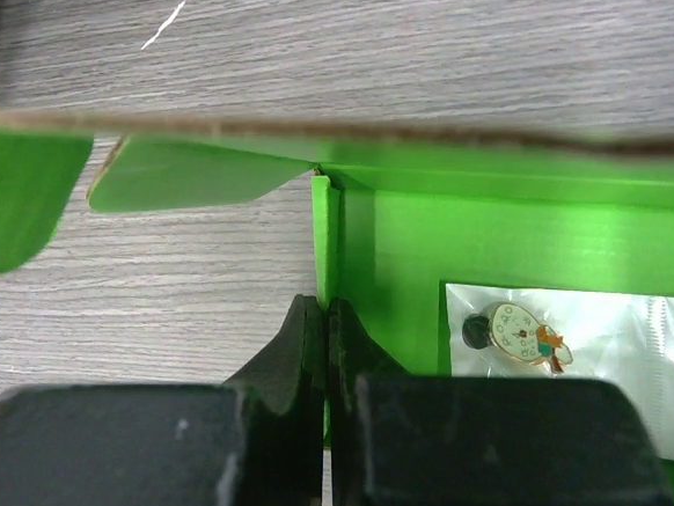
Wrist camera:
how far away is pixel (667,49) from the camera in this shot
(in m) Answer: About 0.130 m.
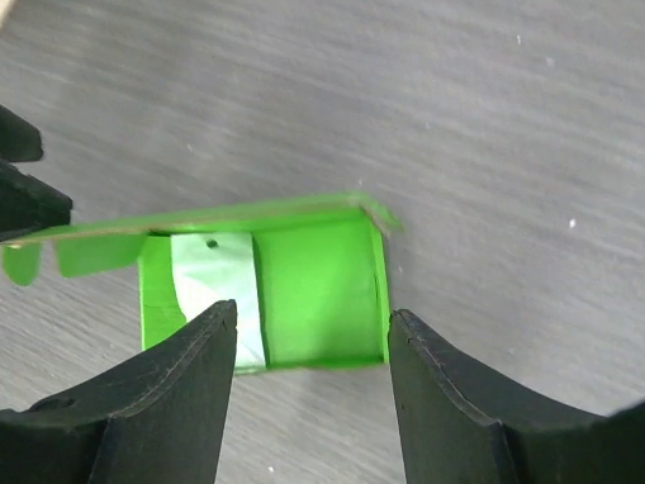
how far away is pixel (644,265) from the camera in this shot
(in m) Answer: About 0.247 m.
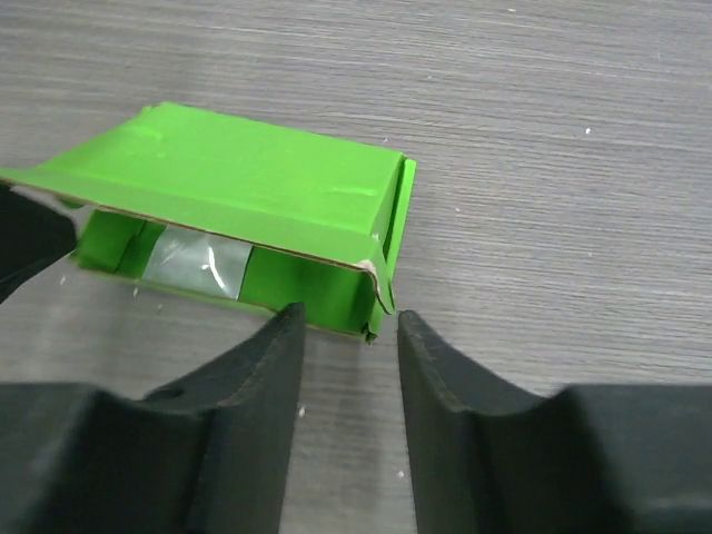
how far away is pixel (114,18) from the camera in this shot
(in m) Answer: About 0.247 m.
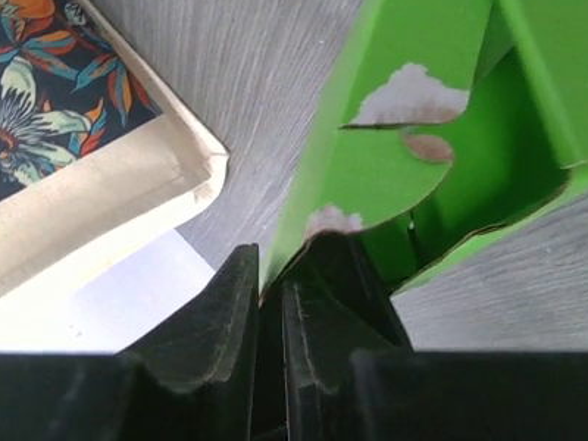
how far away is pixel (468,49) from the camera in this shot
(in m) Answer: About 0.121 m.
